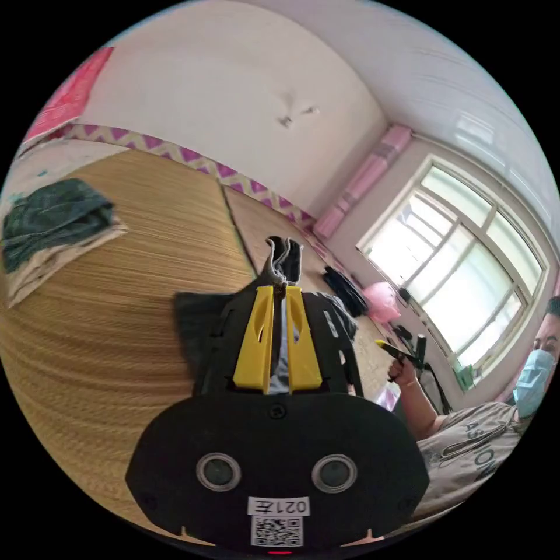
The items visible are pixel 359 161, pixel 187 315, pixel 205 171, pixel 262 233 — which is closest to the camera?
pixel 187 315

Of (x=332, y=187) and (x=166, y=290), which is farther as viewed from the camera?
(x=332, y=187)

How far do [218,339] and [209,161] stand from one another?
1.687 m

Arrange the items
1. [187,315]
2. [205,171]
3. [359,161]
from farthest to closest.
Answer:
[359,161] > [205,171] > [187,315]

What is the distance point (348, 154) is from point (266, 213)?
1.343 meters

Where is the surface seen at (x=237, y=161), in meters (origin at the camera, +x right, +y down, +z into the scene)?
(-0.421, -1.159, 1.266)

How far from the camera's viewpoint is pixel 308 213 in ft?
6.595

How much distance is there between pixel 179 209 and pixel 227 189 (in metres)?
0.904

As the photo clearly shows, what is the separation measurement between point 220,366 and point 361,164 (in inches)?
98.42

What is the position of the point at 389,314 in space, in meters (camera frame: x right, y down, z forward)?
(0.787, 0.222, 1.032)

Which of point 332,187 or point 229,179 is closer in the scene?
point 229,179

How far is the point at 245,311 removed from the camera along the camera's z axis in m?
0.096

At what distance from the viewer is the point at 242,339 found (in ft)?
0.261

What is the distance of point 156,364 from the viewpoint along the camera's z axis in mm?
186

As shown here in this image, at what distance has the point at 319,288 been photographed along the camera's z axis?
32.59 inches

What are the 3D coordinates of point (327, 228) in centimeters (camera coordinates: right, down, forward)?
(56.6, -68.7, 192.5)

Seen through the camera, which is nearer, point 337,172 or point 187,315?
point 187,315

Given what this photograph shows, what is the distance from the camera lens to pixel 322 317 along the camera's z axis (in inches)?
3.63

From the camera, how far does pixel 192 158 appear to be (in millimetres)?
1068

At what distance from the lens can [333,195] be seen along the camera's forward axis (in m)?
1.921

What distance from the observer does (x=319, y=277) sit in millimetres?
950

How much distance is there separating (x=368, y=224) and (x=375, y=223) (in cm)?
8.4

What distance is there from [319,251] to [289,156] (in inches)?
41.57
